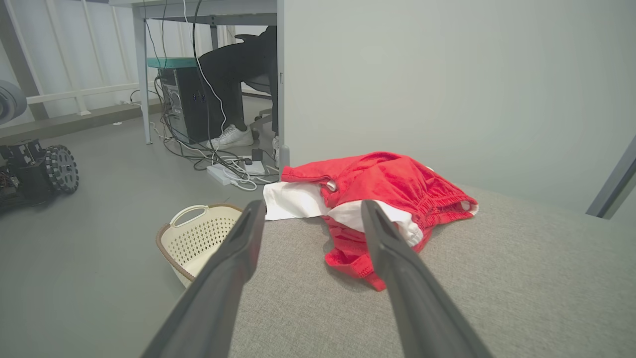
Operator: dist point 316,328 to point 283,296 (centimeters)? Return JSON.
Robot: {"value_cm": 4.7}
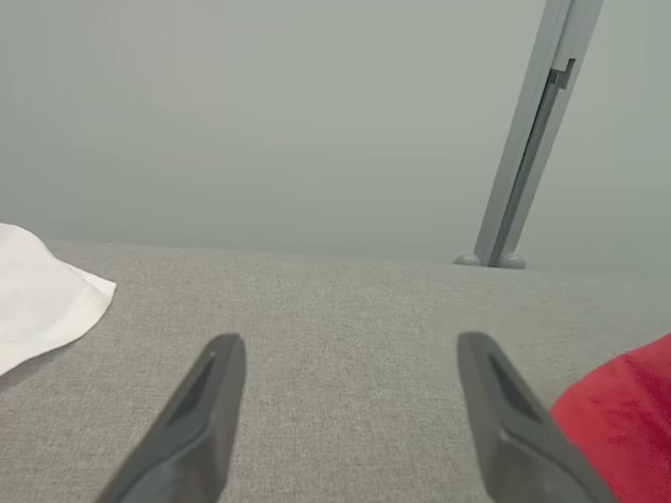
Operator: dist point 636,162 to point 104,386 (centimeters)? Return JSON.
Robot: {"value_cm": 72.2}
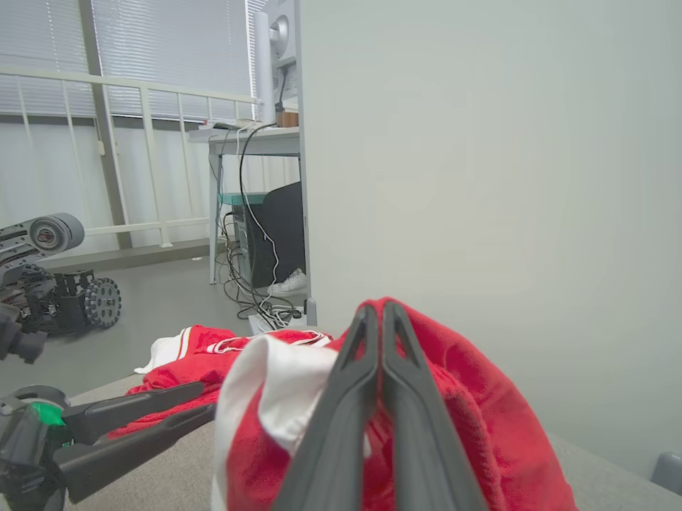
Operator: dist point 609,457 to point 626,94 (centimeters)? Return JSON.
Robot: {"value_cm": 59.2}
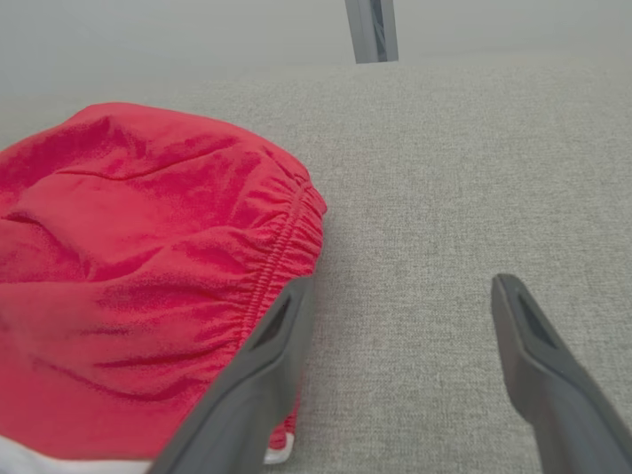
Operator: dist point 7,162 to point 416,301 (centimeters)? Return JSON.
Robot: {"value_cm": 23.9}
